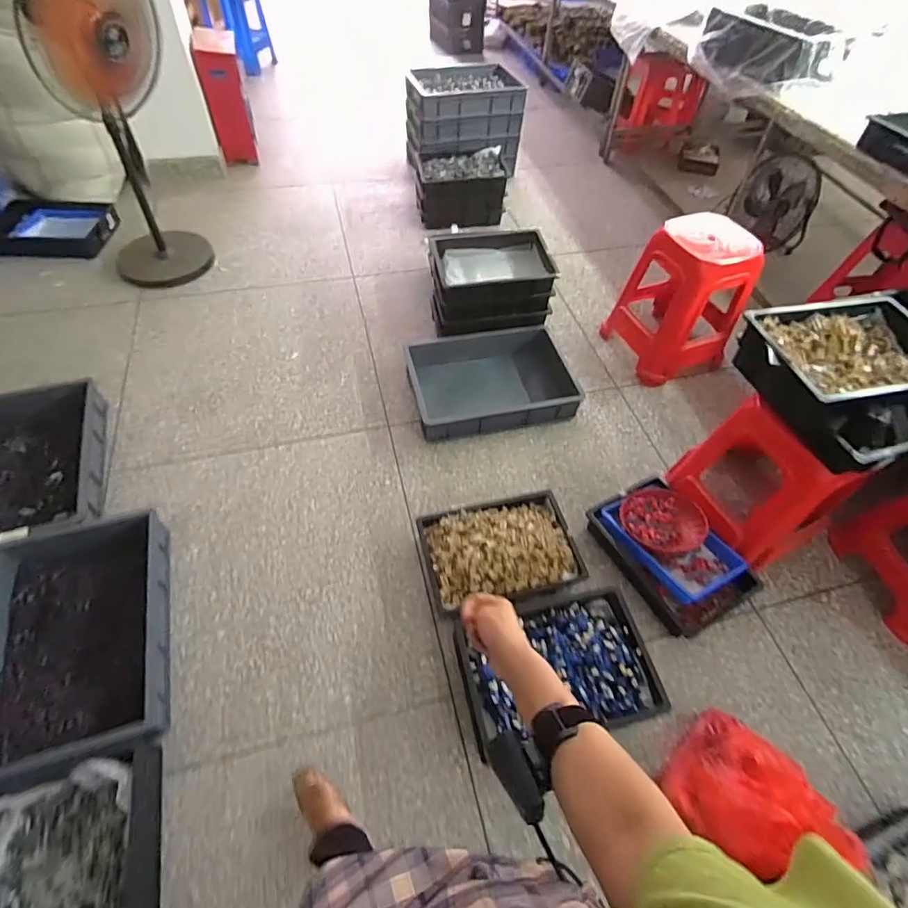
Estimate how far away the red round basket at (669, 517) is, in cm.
147.3
